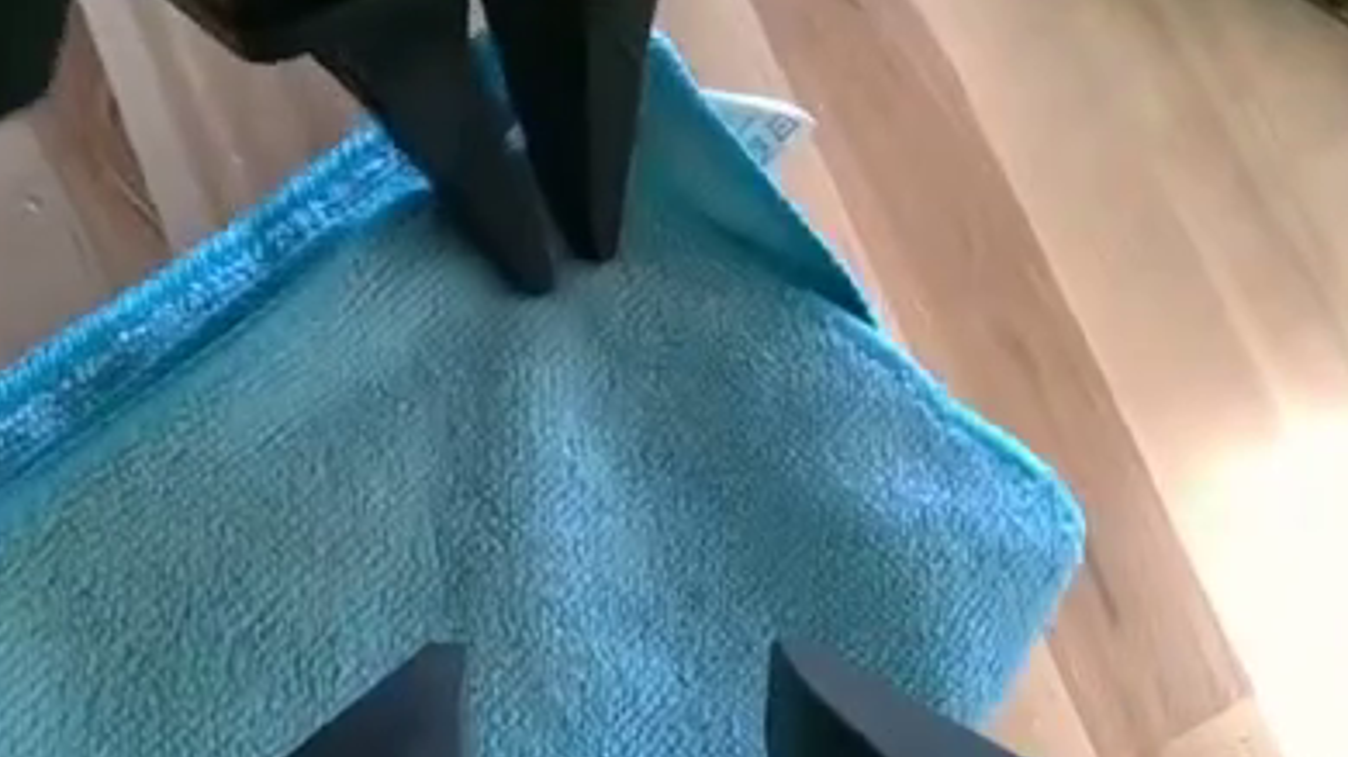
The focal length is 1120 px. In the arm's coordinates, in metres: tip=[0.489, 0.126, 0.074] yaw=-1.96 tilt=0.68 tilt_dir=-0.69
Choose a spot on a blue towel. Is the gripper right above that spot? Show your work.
Blue towel: at (340, 458)
Spot straight below the gripper: (476, 741)
Error right in the image ≈ -0.025 m
Error up in the image ≈ 0.044 m
Image right, in the arm's axes = (cos(yaw), sin(yaw)) = (cos(-1.96), sin(-1.96)) = (-0.379, -0.925)
Image up, in the arm's axes = (-sin(yaw), cos(yaw)) = (0.925, -0.379)
Move = error right * image right + error up * image up = -0.025 * (-0.379, -0.925) + 0.044 * (0.925, -0.379) = (0.050, 0.006) m
Target = tip + move = (0.489, 0.126) + (0.050, 0.006) = (0.539, 0.132) m
Distance to move = sqrt(0.050^2 + 0.006^2) = 0.050 m
Lined up (within 0.02 m)? 0.050 >= 0.02, so no
